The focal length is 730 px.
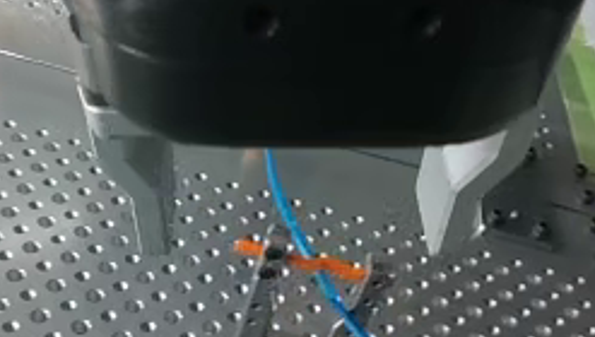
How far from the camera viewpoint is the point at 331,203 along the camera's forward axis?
0.454m

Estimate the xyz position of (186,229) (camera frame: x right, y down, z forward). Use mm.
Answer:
(-62, 34, 404)

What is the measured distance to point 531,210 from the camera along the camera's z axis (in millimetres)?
495

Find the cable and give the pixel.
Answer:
[285,200]

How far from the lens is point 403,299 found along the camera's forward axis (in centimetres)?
40.7

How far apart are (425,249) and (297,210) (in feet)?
0.261

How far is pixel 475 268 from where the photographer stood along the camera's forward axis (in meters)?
0.442

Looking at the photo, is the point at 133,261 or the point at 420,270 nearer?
the point at 133,261

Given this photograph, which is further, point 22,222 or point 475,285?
point 475,285

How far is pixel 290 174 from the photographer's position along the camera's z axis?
0.465 metres

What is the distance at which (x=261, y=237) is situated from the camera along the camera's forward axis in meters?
0.415

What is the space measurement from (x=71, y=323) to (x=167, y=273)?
0.058 m

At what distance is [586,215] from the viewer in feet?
1.685

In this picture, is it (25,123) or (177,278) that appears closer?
(177,278)

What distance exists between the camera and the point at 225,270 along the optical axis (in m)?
0.393

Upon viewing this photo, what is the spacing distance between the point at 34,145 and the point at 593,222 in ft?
1.203

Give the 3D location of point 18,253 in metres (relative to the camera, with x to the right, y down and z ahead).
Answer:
(-0.141, 0.043, 0.361)

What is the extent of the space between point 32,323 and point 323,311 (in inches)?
5.79
